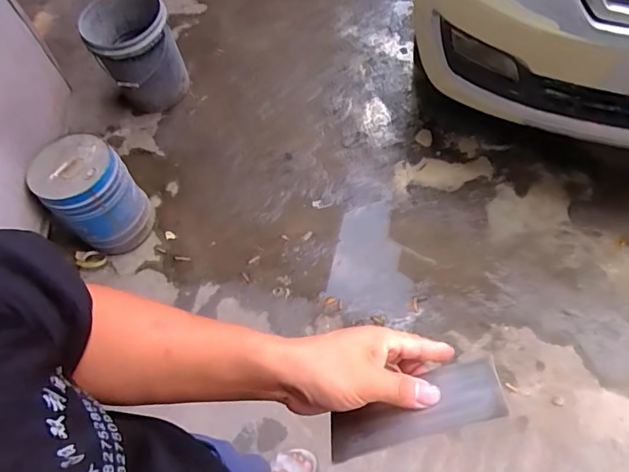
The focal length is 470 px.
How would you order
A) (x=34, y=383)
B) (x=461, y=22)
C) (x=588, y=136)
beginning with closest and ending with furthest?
(x=34, y=383)
(x=461, y=22)
(x=588, y=136)

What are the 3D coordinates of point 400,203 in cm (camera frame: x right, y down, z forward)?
(33.0, -12.6, 179.4)

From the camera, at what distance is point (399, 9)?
2263mm

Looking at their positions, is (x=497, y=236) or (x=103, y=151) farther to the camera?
(x=497, y=236)

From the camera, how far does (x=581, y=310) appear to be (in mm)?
1558

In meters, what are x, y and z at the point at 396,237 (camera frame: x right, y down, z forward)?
(0.304, 0.006, 1.740)

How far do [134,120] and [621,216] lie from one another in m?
1.992

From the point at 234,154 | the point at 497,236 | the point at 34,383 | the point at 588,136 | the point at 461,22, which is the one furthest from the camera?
the point at 234,154

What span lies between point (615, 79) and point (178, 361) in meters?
1.262

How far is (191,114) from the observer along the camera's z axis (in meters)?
2.024

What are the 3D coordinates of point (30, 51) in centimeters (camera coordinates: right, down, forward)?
(-92.6, -60.4, 152.6)

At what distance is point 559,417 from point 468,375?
1300 mm

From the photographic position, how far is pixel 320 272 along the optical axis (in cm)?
167.3

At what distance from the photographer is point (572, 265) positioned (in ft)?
5.362

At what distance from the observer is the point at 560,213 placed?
5.676 feet

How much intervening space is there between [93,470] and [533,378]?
5.079 feet

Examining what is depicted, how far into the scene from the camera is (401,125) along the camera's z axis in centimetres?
195.1

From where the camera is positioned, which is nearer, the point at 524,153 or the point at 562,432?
the point at 562,432

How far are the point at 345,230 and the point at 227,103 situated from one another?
808 mm

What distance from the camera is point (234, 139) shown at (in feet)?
6.393

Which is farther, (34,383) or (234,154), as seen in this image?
(234,154)

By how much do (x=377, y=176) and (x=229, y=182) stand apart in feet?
1.938

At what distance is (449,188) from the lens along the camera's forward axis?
5.925 feet
